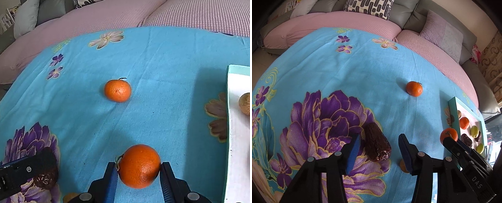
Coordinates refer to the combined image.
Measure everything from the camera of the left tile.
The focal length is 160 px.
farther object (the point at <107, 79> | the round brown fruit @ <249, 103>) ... point at <107, 79>
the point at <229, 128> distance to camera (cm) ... 11.3
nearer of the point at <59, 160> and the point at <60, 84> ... point at <59, 160>
